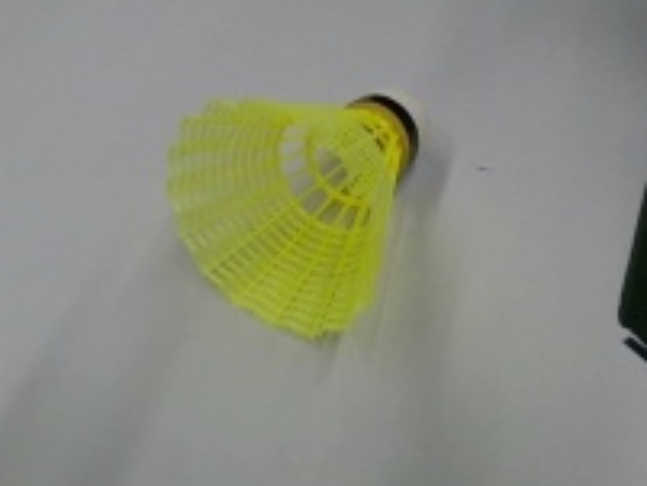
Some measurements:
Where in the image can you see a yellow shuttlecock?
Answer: (294, 204)
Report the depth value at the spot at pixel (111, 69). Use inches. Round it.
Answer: 11
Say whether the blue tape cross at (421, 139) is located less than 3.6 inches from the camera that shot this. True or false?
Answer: Not found.
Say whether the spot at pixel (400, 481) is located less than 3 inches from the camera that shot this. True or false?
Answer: False.
